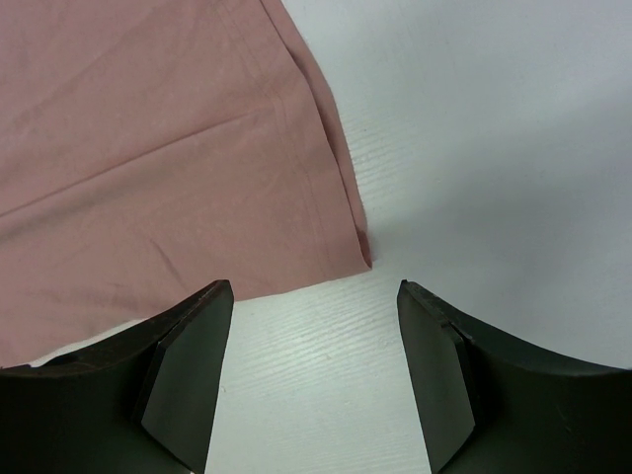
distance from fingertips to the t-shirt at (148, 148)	174 millimetres
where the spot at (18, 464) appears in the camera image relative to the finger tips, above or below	below
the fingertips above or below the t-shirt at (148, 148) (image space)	below
